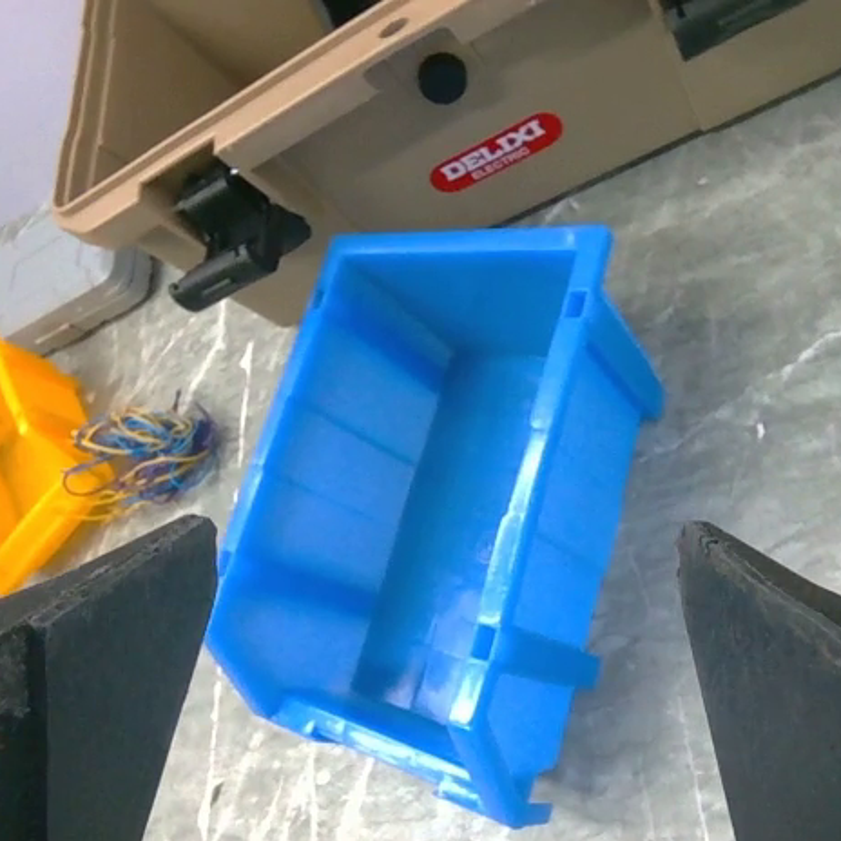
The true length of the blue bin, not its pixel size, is 24.3 cm.
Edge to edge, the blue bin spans 17.3 cm.
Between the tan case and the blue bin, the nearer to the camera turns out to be the blue bin.
